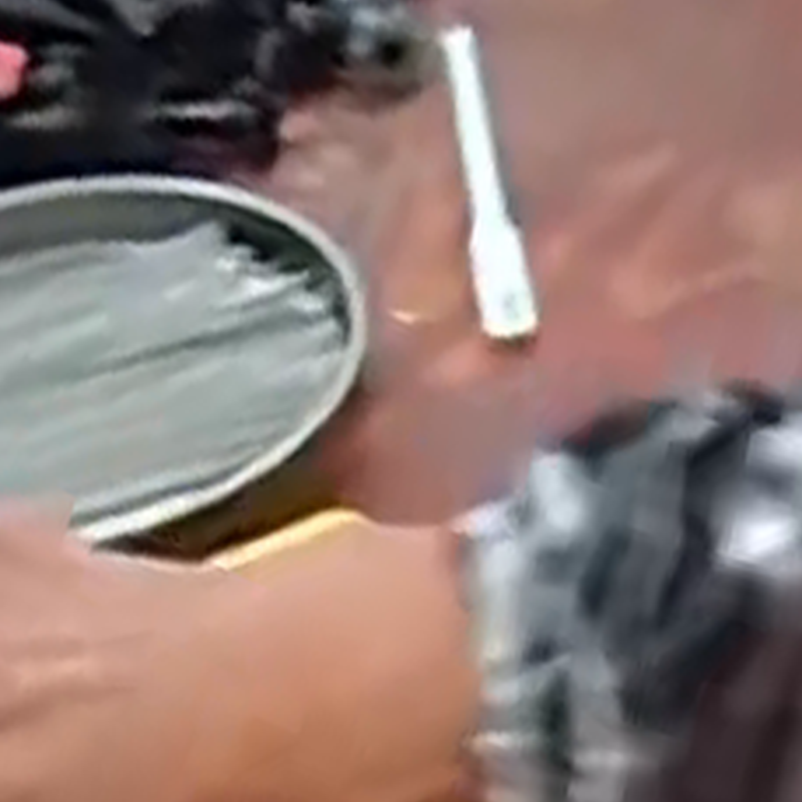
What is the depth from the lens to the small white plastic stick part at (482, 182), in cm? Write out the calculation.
Opposite edges: (451, 23), (514, 343)
Real span across the line of sight ≈ 8.2 cm
Span in pixels = √((514 - 451)² + (343 - 23)²) = 326 px
Focal length ≈ 2300 px
Distance from the camera = focal length × real span / span in pixels = 2300 × 8.2 / 326 = 57.9 cm
